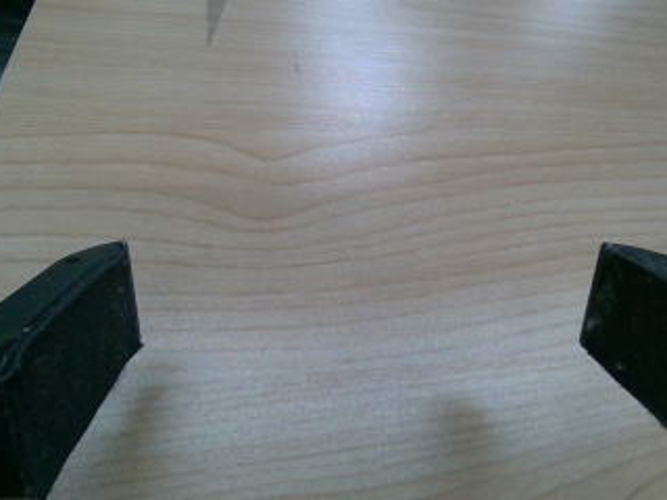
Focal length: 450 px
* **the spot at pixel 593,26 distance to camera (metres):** 0.268
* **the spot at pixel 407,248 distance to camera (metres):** 0.154
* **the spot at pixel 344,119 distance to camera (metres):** 0.187
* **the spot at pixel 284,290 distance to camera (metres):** 0.137
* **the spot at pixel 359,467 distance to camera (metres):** 0.112
